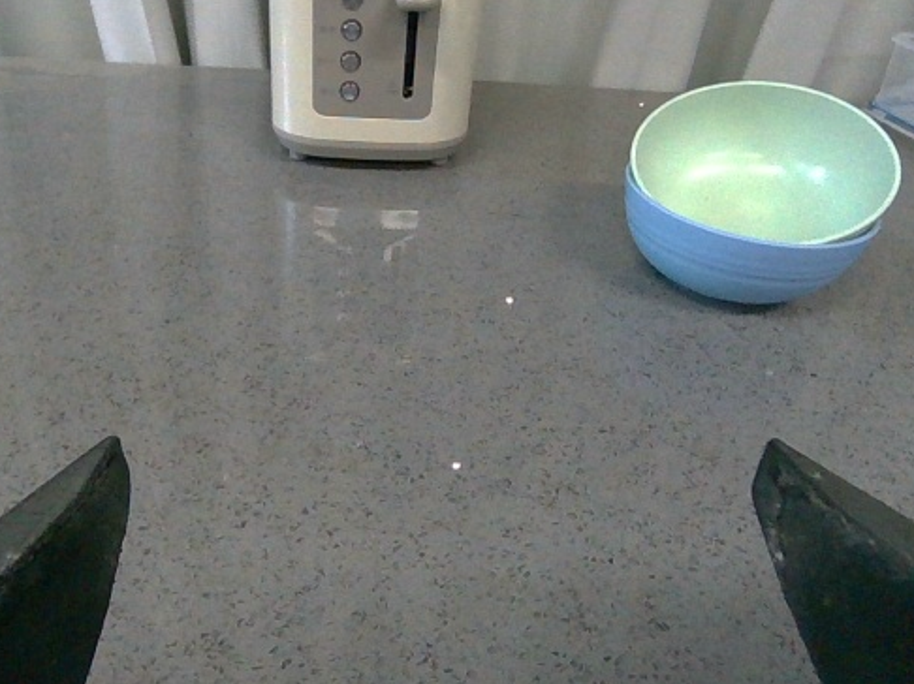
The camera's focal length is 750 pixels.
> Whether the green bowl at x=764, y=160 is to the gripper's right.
yes
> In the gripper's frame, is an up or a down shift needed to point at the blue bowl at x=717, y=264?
Move down.
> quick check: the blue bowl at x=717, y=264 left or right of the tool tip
Right, as far as I can tell.
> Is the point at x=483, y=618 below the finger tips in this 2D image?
Yes.
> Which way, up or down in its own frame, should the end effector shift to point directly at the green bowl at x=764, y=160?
The gripper should go down.
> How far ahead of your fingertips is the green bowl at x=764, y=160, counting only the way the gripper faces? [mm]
370 mm more.
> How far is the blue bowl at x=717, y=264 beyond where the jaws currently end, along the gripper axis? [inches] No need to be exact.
Roughly 11 in.
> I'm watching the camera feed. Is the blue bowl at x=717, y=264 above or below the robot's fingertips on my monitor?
In the shot, the blue bowl at x=717, y=264 is above the robot's fingertips.
